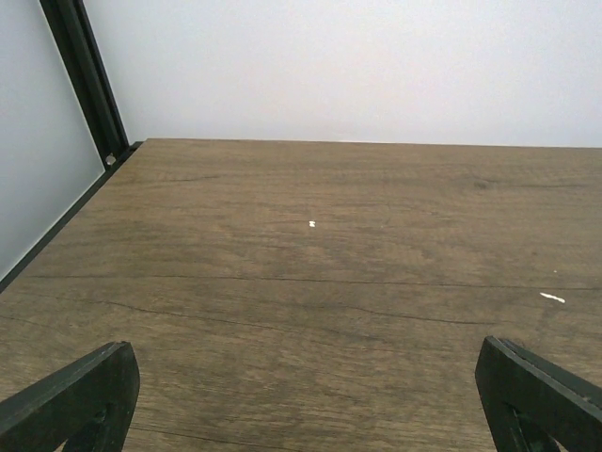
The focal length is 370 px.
### Compute the depth of the point at (235, 303) in camera coordinates.
24.9 cm

### Say the depth of the point at (219, 60).
42.3 cm

### How long would a straight line from the point at (310, 416) to the point at (308, 83) be?
36.1 cm

### Of the point at (395, 161) and the point at (348, 230), which lies nearer to the camera?
the point at (348, 230)

### Depth check: which is nearer the camera, the point at (310, 416) or the point at (101, 169)?
the point at (310, 416)

### Quick one: depth of the point at (308, 83)?
43.1 cm

